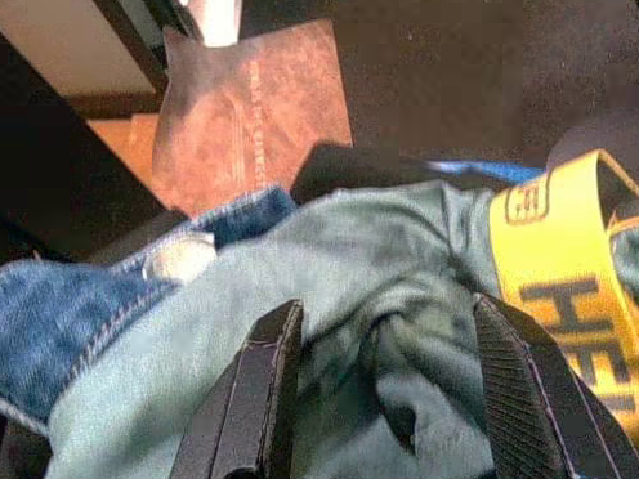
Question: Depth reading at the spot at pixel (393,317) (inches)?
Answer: approx. 6.0 inches

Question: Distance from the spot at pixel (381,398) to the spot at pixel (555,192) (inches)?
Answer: approx. 3.1 inches

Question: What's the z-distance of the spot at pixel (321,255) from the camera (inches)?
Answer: approx. 5.9 inches

